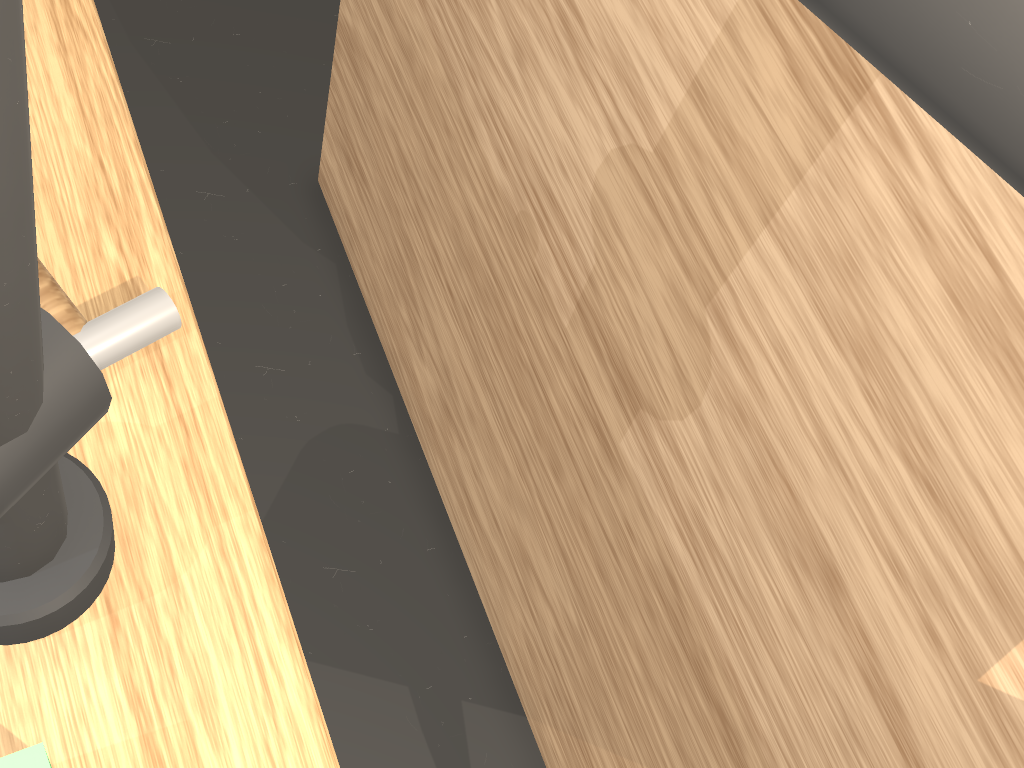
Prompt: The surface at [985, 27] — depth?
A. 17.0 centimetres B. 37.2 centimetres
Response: A

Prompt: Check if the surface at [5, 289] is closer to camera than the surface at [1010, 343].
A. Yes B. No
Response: A

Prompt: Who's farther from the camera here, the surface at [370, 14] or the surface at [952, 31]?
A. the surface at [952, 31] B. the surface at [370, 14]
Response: B

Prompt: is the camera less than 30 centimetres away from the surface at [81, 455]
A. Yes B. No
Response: B

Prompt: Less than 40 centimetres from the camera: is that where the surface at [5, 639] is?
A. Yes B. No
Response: B

